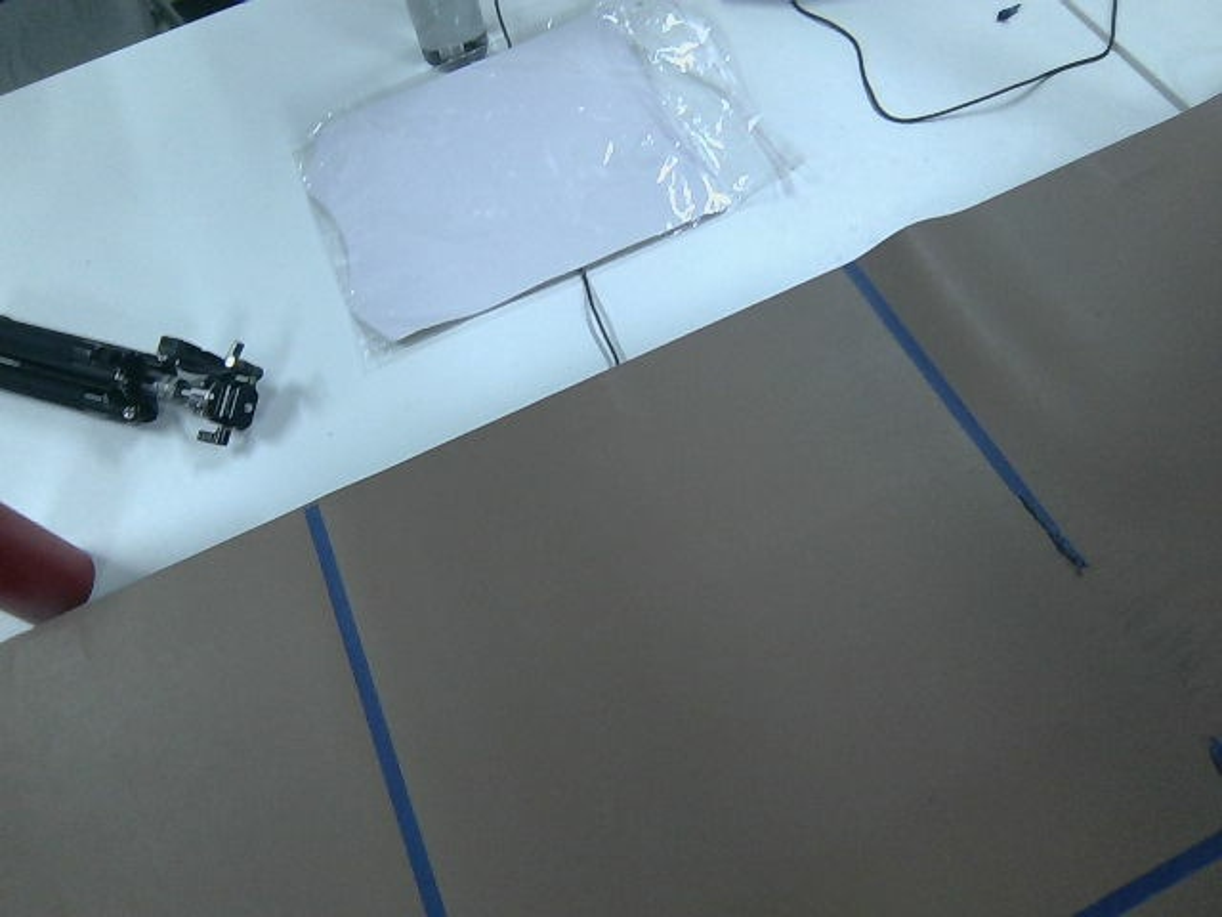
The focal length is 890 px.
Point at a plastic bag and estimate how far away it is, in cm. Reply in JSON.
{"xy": [516, 172], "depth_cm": 83.1}
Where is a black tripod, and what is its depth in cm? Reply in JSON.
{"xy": [132, 381], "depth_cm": 73.4}
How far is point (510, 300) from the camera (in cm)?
76.8
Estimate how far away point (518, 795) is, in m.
0.488
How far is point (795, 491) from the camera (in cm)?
55.1
